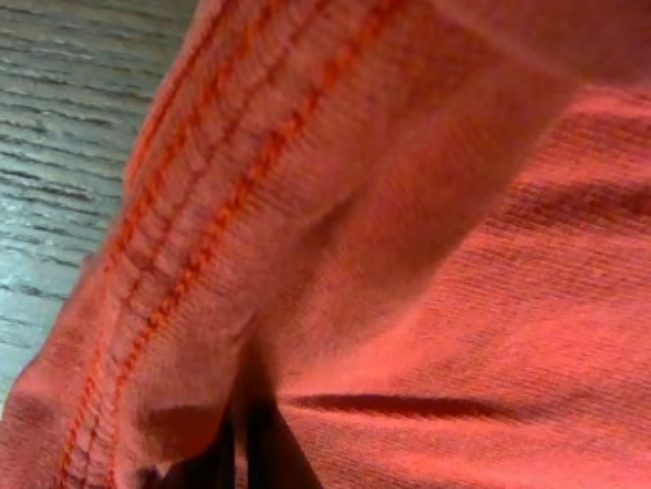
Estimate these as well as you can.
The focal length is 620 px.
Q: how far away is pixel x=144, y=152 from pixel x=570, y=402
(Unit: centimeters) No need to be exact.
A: 7
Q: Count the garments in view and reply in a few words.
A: Just one garment.
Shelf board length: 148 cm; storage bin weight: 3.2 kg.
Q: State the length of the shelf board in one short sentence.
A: The shelf board is 148 cm long.
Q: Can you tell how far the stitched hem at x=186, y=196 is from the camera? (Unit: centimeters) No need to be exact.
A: 7
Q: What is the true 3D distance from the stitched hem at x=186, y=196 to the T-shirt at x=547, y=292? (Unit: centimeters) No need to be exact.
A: 5
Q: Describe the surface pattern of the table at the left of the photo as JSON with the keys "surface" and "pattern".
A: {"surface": "table", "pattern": "wood-like grain lines"}
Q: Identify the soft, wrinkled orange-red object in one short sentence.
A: It is a piece of knit fabric clothing, likely a T-shirt.
